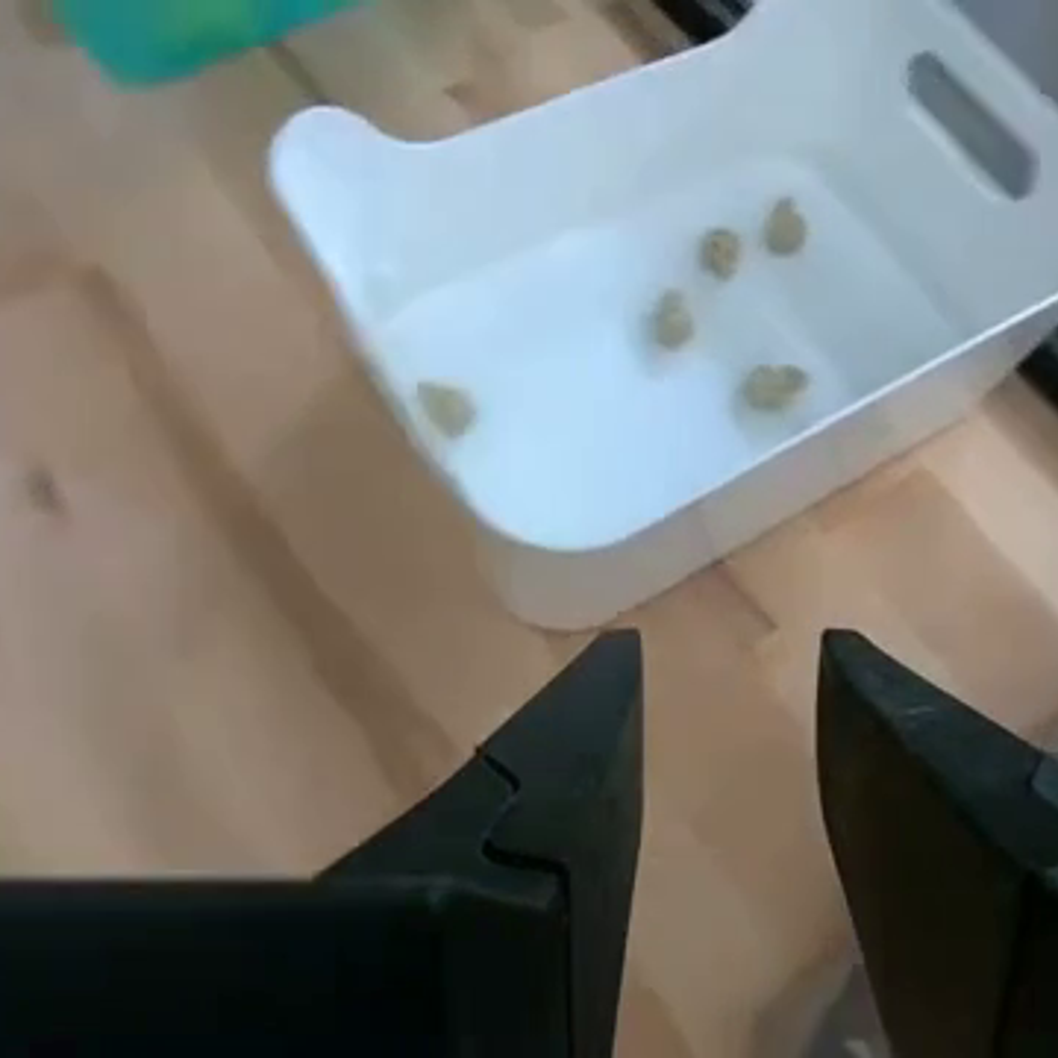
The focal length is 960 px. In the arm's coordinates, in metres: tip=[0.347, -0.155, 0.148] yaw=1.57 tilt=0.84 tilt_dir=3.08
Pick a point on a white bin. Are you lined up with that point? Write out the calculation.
White bin: pixel (695, 324)
Spot straight below the gripper: (660, 869)
Gap right in the picture ~ 0.010 m
Gap up in the picture ~ 0.167 m
Picture right, in the arm's axes = (cos(yaw), sin(yaw)) = (cos(1.57), sin(1.57)) = (0.001, 1.000)
Picture up, in the arm's axes = (-sin(yaw), cos(yaw)) = (-1.000, 0.001)
Move = gap right * picture right + gap up * picture up = 0.010 * (0.001, 1.000) + 0.167 * (-1.000, 0.001) = (-0.167, 0.010) m
Goal = tip + move = (0.347, -0.155) + (-0.167, 0.010) = (0.180, -0.145) m
Length of the move = sqrt((-0.167)**2 + 0.010**2) = 0.167 m
Lined up (within 0.02 m)? 0.167 >= 0.02, so no
